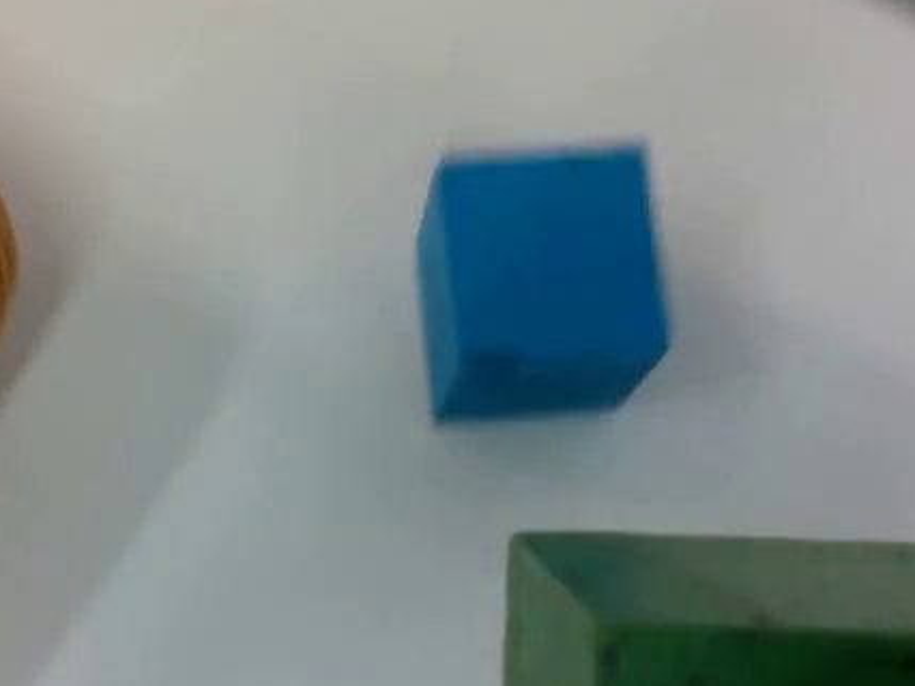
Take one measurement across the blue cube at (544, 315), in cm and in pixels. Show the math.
True span: about 6.5 cm
Edges: (530, 151), (553, 411)
Span in the image = sqrt((553 - 530)^2 + (411 - 151)^2) = 261 px
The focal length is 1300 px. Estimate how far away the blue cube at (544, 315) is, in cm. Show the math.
Depth = focal length * true span / span in the image = 1300 * 6.5 / 261 = 32.4 cm
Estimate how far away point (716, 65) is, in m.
0.369
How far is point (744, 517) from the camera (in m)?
0.342
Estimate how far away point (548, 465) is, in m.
0.343
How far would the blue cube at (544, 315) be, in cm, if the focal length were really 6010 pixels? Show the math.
Depth = focal length * true span / span in the image = 6010 * 6.5 / 261 = 149.7 cm
